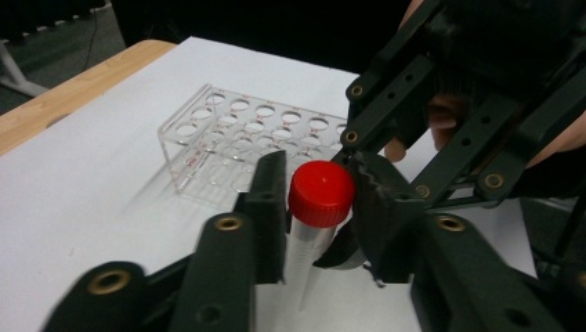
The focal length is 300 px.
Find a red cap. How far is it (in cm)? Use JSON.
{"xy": [322, 183], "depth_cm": 9.6}
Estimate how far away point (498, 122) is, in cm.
10.2
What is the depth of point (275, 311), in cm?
21.2
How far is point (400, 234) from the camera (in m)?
0.072
